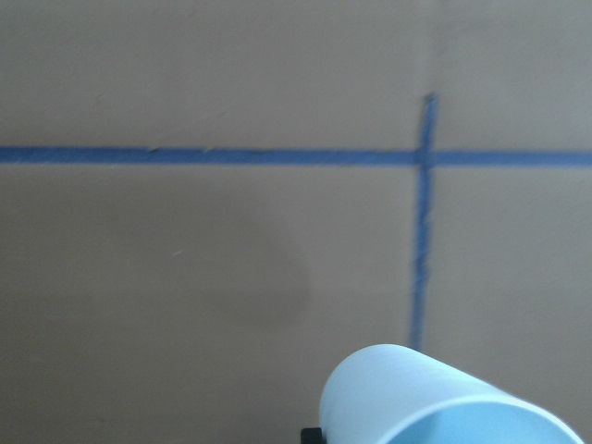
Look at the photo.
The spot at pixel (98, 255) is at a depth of 0.28 m.
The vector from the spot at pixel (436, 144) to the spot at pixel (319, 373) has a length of 0.17 m.
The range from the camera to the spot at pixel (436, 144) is 0.29 m.
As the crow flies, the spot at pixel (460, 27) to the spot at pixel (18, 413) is 0.39 m.
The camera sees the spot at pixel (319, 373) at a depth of 0.29 m.
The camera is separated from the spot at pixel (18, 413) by 0.28 m.
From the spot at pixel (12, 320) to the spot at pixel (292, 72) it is 0.24 m.
